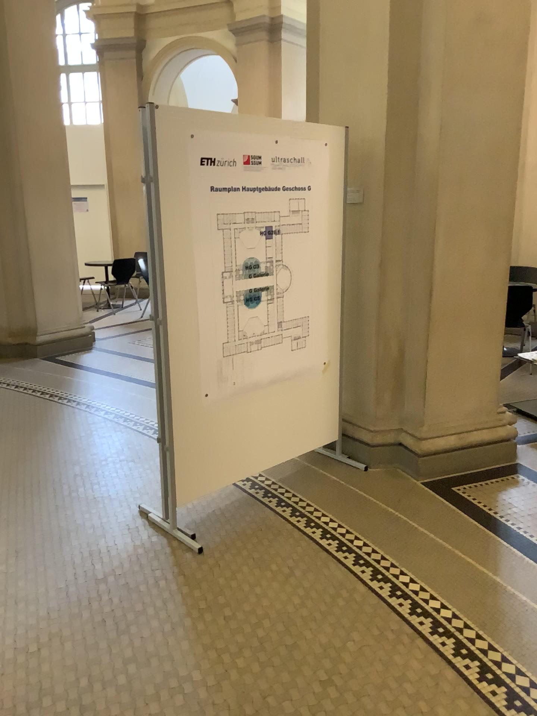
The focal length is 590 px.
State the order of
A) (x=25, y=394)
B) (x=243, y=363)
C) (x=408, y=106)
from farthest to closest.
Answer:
(x=25, y=394) → (x=408, y=106) → (x=243, y=363)

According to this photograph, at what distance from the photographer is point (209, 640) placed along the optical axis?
216 centimetres

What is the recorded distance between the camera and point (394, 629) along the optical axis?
7.23 ft

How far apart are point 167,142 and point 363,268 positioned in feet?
4.68

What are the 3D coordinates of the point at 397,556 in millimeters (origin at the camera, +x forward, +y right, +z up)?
(2650, 569, -896)

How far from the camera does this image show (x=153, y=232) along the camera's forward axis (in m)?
2.56

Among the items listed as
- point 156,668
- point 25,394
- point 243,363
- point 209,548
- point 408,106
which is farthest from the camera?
point 25,394

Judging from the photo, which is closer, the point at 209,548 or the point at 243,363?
the point at 209,548

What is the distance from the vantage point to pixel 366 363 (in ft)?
11.7

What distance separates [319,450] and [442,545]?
1067 millimetres

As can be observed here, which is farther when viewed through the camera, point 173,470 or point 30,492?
point 30,492

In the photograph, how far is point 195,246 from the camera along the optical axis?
2664 mm

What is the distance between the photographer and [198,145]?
8.52 ft

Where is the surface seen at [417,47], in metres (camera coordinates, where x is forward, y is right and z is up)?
(3.12, 0.77, 1.62)

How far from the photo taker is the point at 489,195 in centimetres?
328

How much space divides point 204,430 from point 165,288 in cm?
73

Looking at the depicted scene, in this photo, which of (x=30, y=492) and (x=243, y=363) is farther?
(x=30, y=492)

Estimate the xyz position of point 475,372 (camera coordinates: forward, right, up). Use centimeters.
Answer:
(352, 122, -10)

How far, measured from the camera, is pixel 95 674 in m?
2.01

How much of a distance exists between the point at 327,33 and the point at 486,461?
104 inches

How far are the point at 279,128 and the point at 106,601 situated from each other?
2274 mm

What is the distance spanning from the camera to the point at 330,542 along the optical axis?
2.77m

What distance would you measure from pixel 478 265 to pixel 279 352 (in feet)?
4.08
